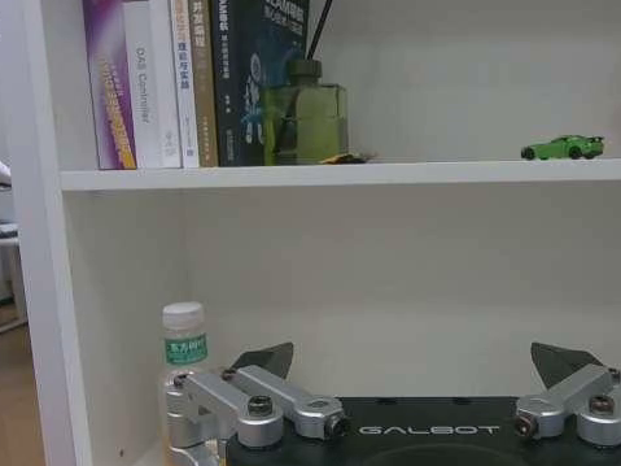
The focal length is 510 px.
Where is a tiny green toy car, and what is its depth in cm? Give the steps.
Position in the image: (564, 149)
Edges: (521, 148), (603, 146)
Size in pixels = sqrt((603 - 521)^2 + (148 - 146)^2) = 82 px
Physical size: about 8.0 cm
Distance = focal length * physical size / size in pixels = 510 * 8.0 / 82 = 49.8 cm
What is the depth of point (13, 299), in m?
4.116
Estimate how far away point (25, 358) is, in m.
2.923
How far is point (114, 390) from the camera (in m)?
0.561
